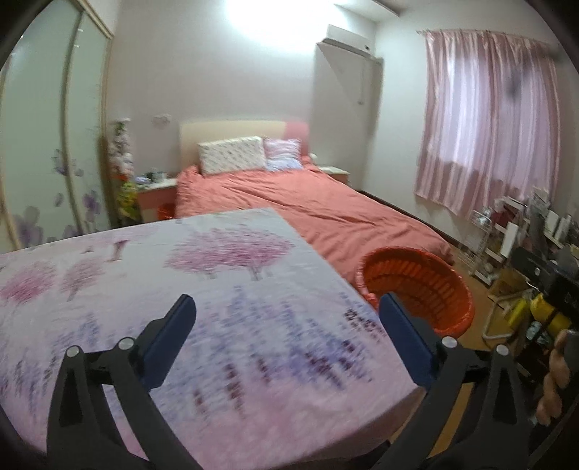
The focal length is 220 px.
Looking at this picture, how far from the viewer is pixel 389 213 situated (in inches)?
56.57

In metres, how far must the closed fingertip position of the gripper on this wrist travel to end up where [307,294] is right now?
0.222

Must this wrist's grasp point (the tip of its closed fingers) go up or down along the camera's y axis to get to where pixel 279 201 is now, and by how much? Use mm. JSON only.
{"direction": "up", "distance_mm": 268}

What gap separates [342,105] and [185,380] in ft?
10.629

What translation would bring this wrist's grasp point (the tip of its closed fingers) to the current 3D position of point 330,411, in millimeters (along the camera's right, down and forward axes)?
(45, 149, 46)

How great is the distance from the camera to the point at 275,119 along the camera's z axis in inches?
93.25

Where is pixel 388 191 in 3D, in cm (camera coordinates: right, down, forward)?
(145.6, -65.3, 296.0)

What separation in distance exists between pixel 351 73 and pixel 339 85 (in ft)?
1.052

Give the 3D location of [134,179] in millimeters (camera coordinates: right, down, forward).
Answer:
(-1610, -594, 1879)

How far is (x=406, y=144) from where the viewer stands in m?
2.485

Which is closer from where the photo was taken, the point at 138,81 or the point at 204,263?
the point at 204,263

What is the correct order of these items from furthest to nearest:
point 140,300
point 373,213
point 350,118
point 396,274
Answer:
point 350,118, point 373,213, point 396,274, point 140,300

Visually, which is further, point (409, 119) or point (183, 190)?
point (409, 119)

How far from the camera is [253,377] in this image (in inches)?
8.33

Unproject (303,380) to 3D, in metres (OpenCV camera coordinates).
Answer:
(0.017, 0.163, 0.213)

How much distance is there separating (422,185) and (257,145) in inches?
79.97

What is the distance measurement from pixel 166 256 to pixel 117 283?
0.406ft

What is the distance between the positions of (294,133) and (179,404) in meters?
2.698

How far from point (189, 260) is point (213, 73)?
236.8 cm

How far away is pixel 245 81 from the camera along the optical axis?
6.593 feet

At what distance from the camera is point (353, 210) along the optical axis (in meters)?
1.441

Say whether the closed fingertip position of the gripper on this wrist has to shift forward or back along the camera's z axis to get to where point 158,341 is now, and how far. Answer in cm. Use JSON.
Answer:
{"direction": "back", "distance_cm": 6.1}

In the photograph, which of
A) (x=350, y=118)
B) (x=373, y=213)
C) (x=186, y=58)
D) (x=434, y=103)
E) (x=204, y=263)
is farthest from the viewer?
(x=350, y=118)

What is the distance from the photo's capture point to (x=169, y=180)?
2003 millimetres

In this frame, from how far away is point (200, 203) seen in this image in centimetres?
138.6

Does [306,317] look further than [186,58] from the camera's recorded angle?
No

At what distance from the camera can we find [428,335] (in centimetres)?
7.1
